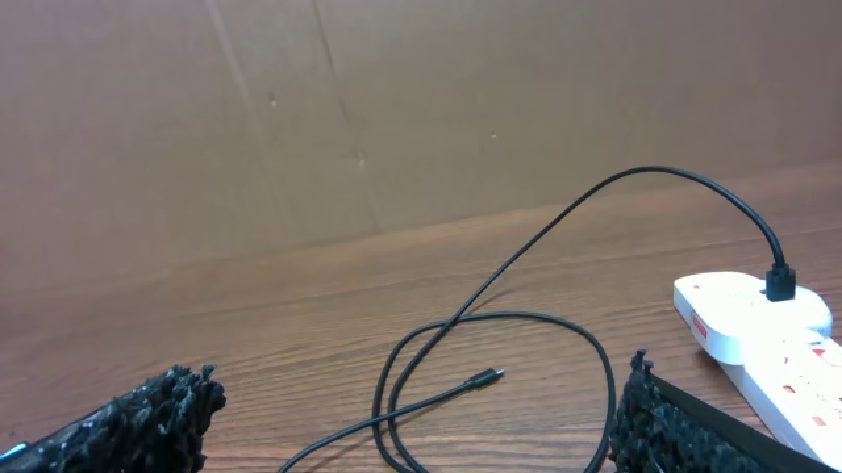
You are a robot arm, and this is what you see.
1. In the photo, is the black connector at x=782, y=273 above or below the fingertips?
above
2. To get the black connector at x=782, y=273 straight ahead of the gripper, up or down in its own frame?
down
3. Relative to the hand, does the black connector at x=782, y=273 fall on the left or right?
right
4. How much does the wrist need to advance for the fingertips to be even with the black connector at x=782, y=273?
~15.4cm
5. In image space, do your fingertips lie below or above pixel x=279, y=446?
above
